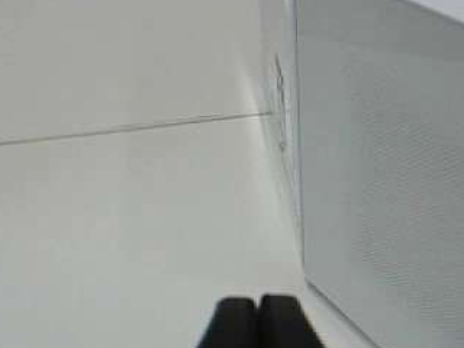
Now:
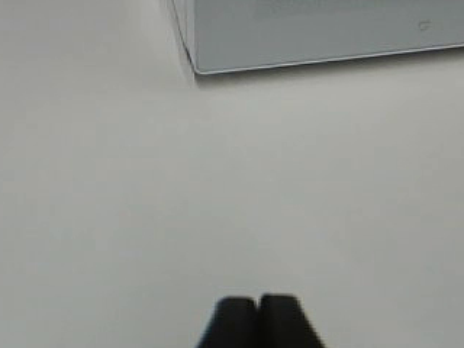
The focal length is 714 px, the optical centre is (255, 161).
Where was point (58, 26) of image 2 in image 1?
[181, 230]
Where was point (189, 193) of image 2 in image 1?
out of view
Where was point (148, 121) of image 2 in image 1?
hidden
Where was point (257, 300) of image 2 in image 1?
on the gripper
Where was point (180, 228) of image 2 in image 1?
out of view
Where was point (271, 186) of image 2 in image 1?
out of view
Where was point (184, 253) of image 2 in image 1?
out of view
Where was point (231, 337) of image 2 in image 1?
on the gripper
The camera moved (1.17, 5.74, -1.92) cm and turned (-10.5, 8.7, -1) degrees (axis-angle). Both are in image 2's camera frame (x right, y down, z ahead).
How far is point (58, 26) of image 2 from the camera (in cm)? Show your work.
In image 1: (181, 230)
Lens distortion: small
Corrected for the turn = (181, 230) rotated by (10.5, -8.7, 1) degrees = (69, 96)
Disparity in y = 96 - 26 = 70 px
Pixels from centre = 96 - 161 = -65 px
Depth = (focal length × move down - pixels from centre × move ahead) / disparity = (714 × 5.74 - (-65) × (-1.92)) / 70 = (4098.36 - 124.8) / 70 = 3973.56 / 70 = 56.8 cm
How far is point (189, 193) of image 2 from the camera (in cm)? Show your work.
In image 1: out of view, so can't triangulate
Depth by eye ≈ 45.6 cm
